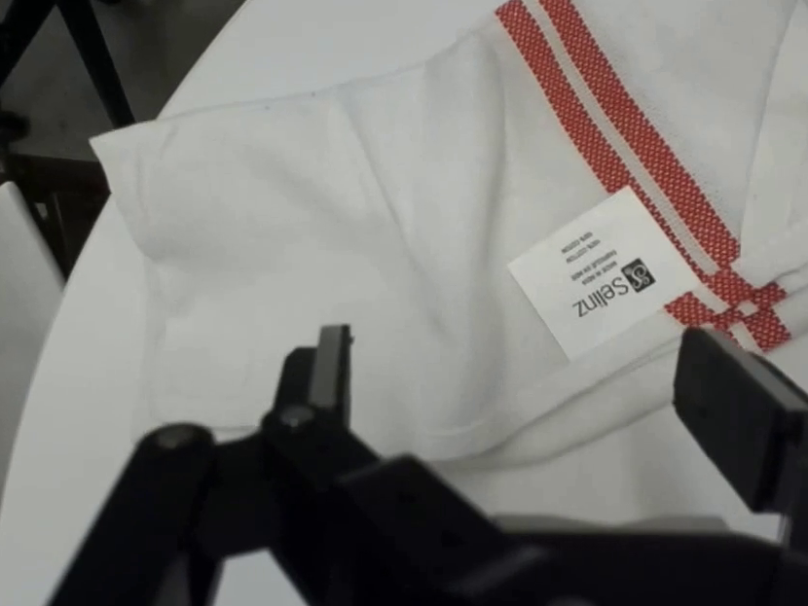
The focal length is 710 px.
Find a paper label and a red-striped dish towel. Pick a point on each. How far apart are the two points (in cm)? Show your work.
Paper label: pixel (602, 274), depth ~ 27.2 cm
Red-striped dish towel: pixel (667, 160), depth ~ 26.3 cm
Gap across the image ~ 4.7 cm
Depth gap = 27.2 - 26.3 = 0.9 cm
Distance = sqrt(gap across the image**2 + depth gap**2) = sqrt(4.7**2 + 0.9**2) = 4.8 cm
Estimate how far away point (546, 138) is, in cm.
27.9
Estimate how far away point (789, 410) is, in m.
0.120
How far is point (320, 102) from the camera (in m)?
0.316
